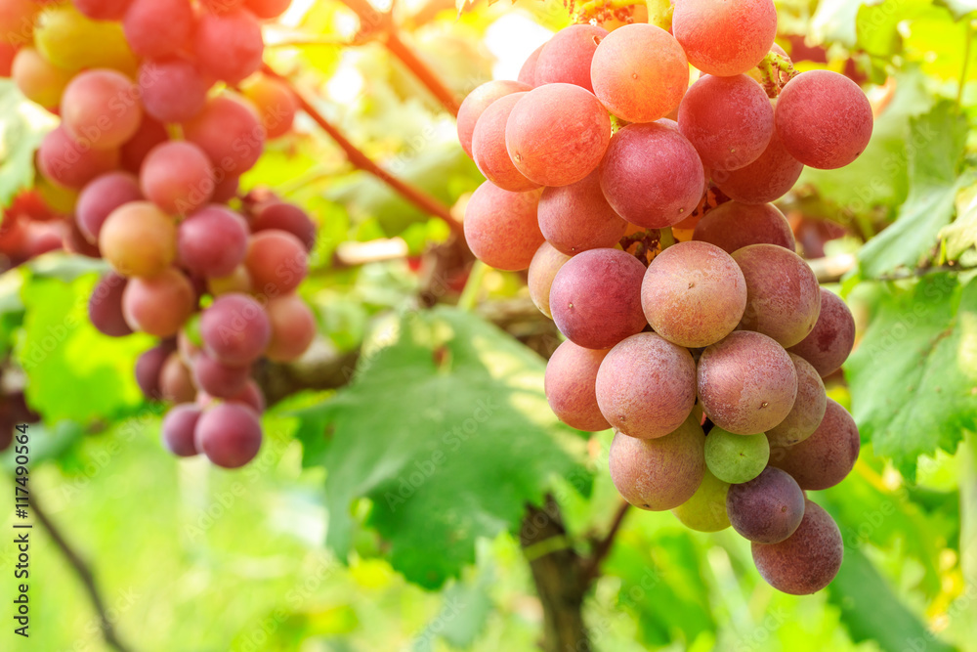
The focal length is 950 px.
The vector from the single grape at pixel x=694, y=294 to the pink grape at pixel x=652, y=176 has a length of twenty-seven millimetres.
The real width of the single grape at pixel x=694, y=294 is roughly twenty-three millimetres.
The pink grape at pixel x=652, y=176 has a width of twenty-four millimetres.
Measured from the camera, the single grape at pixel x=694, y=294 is two hundred two millimetres away.
